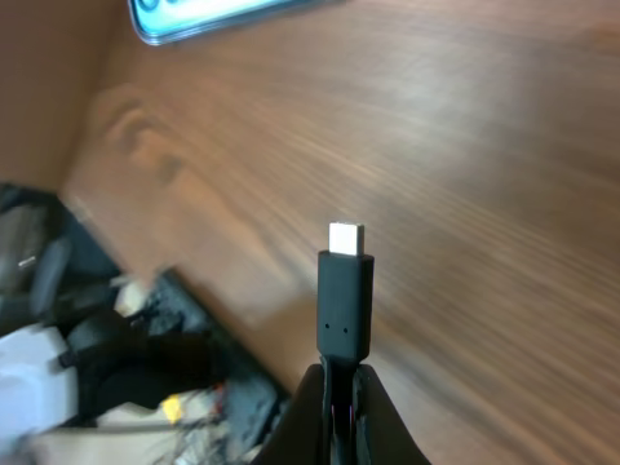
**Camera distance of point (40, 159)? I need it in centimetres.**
Roughly 74.9 cm.

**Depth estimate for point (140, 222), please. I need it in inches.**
Maybe 23.8 in.

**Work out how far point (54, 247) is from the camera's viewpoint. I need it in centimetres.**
That's 132.4 cm.

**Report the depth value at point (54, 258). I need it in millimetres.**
Depth: 1292 mm.

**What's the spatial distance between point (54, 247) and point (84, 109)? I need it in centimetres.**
It comes to 73.0 cm.

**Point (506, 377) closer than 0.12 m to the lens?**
No.

